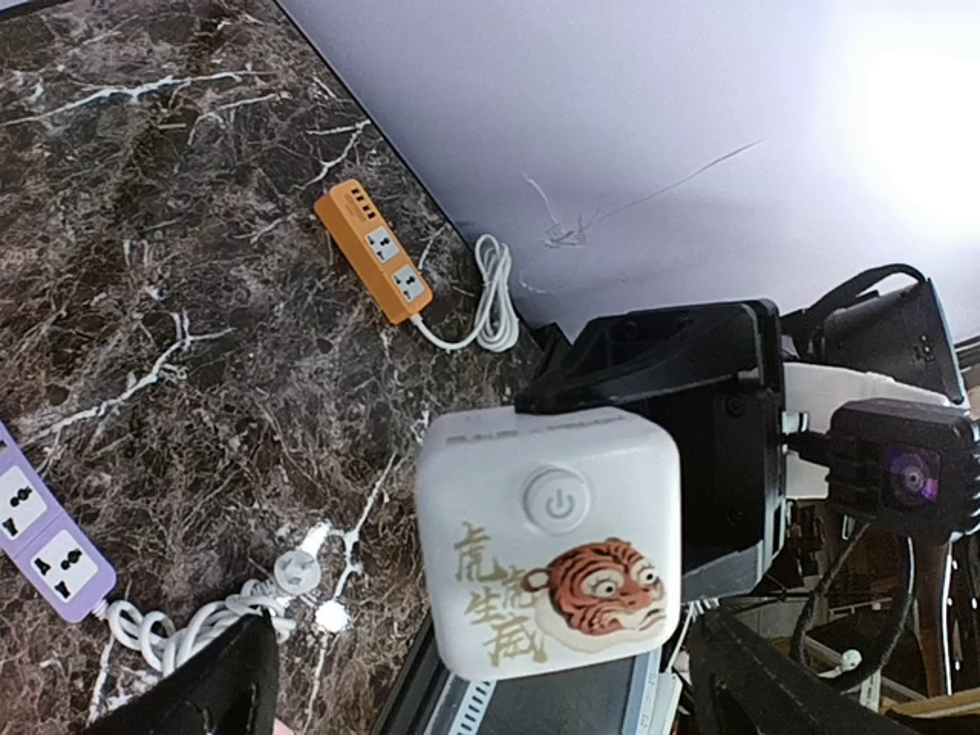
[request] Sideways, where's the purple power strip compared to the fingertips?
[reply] 263 mm to the left.
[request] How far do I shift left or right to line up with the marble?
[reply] 210 mm to the left.
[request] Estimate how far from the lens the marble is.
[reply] 382 mm.
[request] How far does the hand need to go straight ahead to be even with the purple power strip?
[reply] 103 mm.
